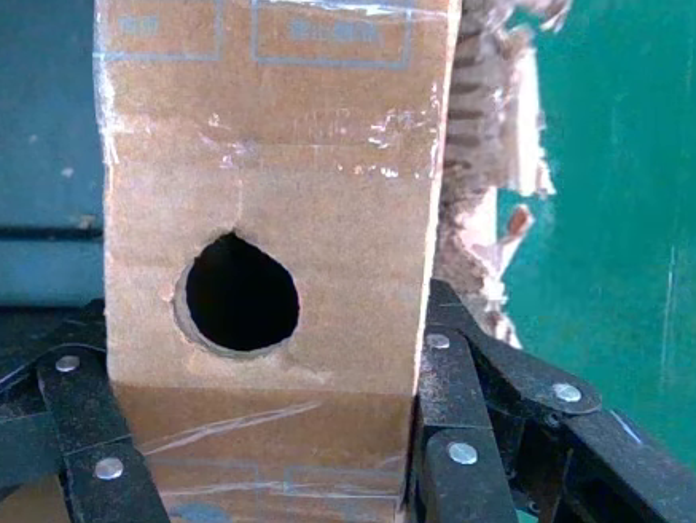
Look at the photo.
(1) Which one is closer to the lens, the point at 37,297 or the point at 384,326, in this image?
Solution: the point at 384,326
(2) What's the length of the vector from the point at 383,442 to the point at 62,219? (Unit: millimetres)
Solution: ~321mm
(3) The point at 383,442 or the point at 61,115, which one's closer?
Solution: the point at 383,442
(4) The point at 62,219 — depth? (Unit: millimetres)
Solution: ~380mm
